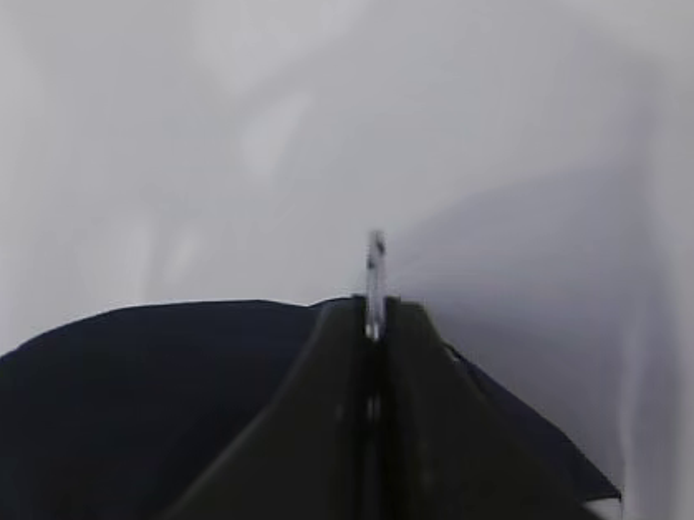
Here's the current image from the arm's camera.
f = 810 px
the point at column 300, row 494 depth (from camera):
0.075m
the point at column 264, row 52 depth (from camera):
0.398m
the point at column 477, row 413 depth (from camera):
0.088m
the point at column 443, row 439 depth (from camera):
0.083m
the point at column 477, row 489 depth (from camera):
0.075m
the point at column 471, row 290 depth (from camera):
0.338m
